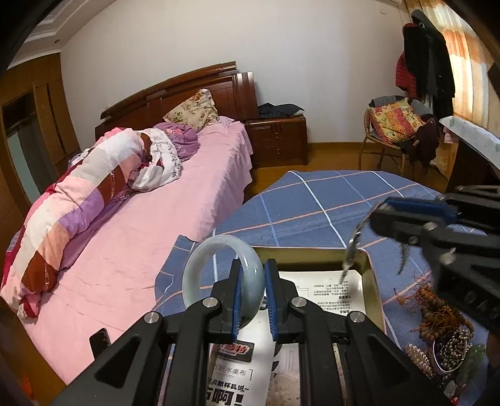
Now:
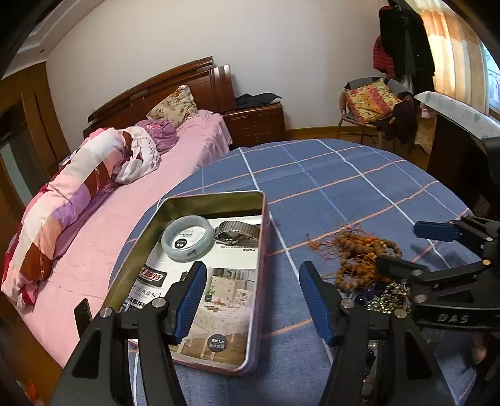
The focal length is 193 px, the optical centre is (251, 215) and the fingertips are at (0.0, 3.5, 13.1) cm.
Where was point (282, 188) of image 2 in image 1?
[361, 232]
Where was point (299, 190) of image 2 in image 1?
[377, 236]
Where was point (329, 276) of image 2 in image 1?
[415, 329]
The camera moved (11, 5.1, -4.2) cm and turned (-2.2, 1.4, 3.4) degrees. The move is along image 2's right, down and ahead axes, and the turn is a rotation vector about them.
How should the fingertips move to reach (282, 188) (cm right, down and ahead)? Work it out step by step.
Same point in image 1: (361, 232)
Lens distortion: too large to triangulate
Estimated depth ≈ 30.5 cm
Right of the camera ≈ 5.0 cm
Down from the camera ≈ -4.4 cm
Offset = (right, down, depth) - fingertips = (5.0, -4.4, 30.5) - (0.0, 3.5, 13.1) = (5.0, -7.9, 17.4) cm
Between the fingers? no
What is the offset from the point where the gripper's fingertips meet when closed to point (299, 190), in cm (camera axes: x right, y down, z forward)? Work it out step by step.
Same point in image 1: (377, 236)
Lens distortion: too large to triangulate
Estimated depth ≈ 29.3 cm
Right of the camera ≈ 7.5 cm
Down from the camera ≈ -4.0 cm
Offset = (right, down, depth) - fingertips = (7.5, -4.0, 29.3) - (0.0, 3.5, 13.1) = (7.5, -7.5, 16.2) cm
Between the fingers? no
